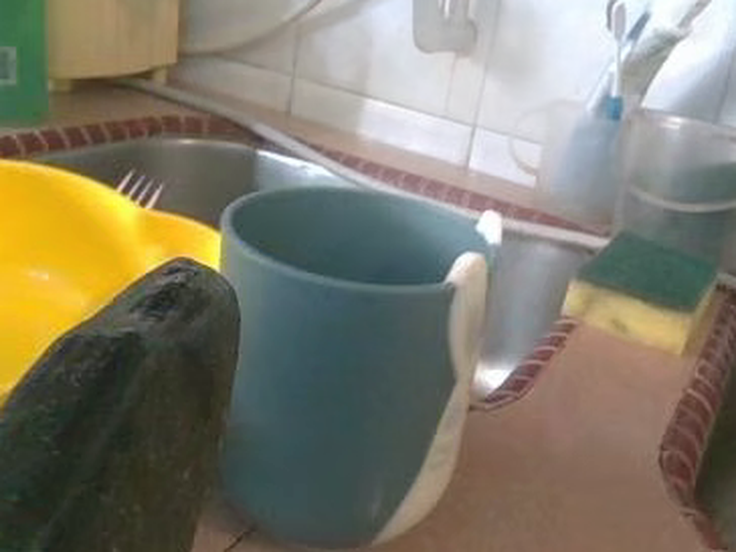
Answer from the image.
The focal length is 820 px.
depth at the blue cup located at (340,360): 8.3 in
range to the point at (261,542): 10.0 in
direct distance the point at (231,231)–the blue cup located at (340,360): 1.9 in
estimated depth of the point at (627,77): 21.9 in
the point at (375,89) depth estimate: 29.2 in
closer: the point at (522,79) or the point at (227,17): the point at (522,79)
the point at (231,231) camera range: 8.9 in
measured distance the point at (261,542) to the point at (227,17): 25.5 in
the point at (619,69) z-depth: 21.6 in
